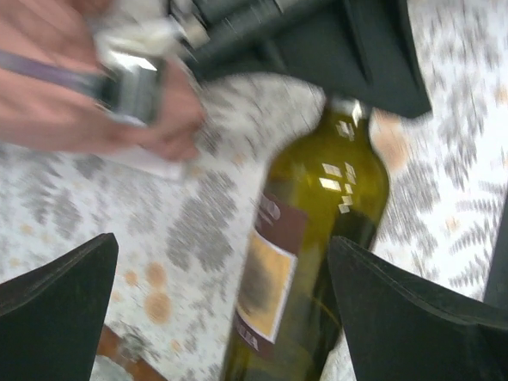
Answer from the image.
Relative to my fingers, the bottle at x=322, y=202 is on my right.
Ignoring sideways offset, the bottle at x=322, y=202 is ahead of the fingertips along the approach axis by 4.2 cm.
